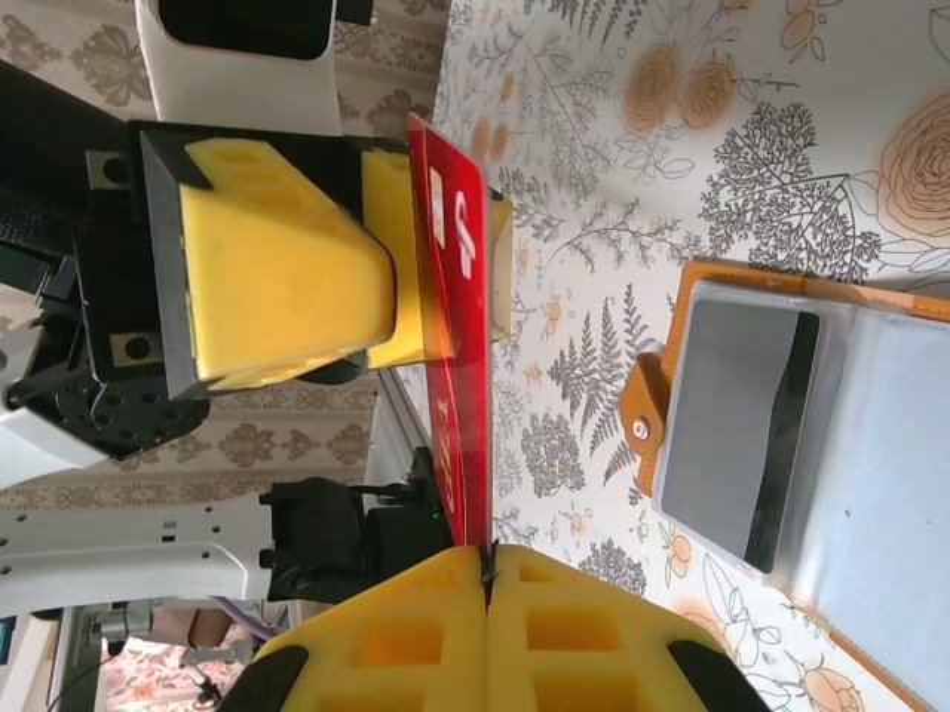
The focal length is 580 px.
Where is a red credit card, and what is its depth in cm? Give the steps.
Location: (460, 241)
Endpoints: (447, 142), (476, 544)
Apparent size = √((476 - 447)² + (544 - 142)²) = 403 px
Actual size ≈ 5.9 cm
Distance = focal length · actual size / apparent size = 580 · 5.9 / 403 = 8.5 cm
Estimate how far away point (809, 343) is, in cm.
17.7
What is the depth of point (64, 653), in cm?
77.5
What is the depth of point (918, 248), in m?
0.161
